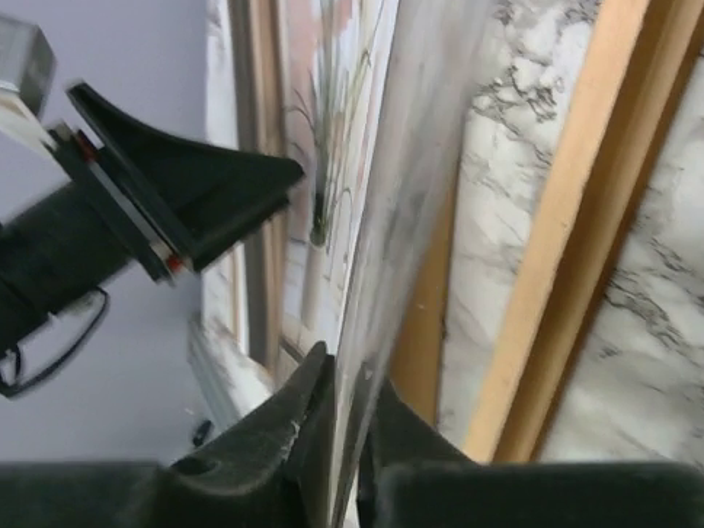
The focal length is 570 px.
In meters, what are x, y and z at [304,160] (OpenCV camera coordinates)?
(-0.029, -0.063, 0.356)

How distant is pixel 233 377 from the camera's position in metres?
0.566

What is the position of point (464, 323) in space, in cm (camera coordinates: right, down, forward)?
(4.8, 2.5, 23.9)

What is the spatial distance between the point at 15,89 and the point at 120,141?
5.3 cm

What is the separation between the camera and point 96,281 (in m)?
0.305

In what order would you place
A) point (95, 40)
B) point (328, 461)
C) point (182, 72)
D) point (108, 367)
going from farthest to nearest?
1. point (108, 367)
2. point (182, 72)
3. point (95, 40)
4. point (328, 461)

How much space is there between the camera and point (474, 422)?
8.07 inches

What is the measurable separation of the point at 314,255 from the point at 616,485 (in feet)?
1.075

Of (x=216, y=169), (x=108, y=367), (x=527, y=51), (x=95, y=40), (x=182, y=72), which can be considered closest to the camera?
(x=527, y=51)

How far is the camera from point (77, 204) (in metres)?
0.293

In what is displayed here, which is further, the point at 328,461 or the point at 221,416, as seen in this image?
the point at 221,416

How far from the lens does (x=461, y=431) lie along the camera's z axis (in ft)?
0.808

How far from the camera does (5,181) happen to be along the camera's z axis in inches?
22.15

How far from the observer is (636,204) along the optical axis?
163mm

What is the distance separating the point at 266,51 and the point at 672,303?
0.323 meters

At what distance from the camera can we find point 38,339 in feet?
2.119

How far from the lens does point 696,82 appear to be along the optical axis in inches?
5.77

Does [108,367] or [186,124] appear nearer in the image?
[186,124]

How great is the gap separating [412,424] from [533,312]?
0.318 ft

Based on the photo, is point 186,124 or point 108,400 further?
point 108,400

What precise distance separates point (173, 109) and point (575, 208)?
0.526m

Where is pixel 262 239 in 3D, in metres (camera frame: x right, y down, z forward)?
(-0.067, -0.018, 0.436)

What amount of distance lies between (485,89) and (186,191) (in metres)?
0.160
